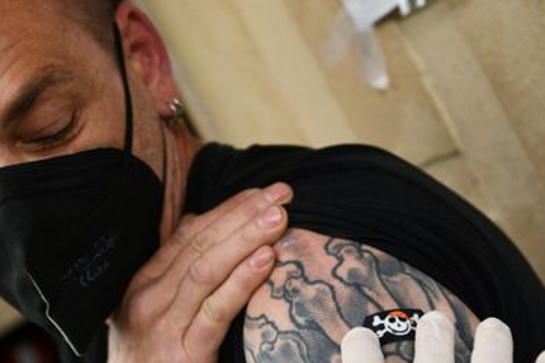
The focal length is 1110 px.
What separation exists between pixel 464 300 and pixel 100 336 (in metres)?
0.71

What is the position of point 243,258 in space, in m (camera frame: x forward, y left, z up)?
(1.43, 0.04, -0.10)

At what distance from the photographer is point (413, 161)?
2.19 metres

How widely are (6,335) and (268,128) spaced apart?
5.09 feet

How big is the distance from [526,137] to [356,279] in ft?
2.44

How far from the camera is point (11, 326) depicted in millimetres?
3569

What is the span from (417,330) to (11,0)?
28.7 inches

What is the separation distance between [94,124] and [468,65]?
0.75 meters

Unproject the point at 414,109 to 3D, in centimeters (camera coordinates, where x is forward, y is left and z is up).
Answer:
(213, -27, 13)

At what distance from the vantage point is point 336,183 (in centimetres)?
148

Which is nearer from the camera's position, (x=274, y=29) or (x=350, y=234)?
(x=350, y=234)

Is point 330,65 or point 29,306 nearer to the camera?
point 29,306

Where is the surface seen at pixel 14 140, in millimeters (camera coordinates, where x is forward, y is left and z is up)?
(1512, 354, 56)

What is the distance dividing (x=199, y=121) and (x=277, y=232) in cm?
124

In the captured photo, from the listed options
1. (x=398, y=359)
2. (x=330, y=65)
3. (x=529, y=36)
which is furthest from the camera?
(x=330, y=65)

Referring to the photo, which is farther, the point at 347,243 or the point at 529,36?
the point at 529,36

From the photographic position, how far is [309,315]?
135 centimetres

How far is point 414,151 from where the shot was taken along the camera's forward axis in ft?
7.13

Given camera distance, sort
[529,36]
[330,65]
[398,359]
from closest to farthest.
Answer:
[398,359], [529,36], [330,65]

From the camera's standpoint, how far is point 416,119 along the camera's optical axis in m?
2.13

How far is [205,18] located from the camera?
2.44 metres

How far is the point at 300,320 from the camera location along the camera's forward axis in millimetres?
1358

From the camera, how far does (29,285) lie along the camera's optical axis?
1468 millimetres
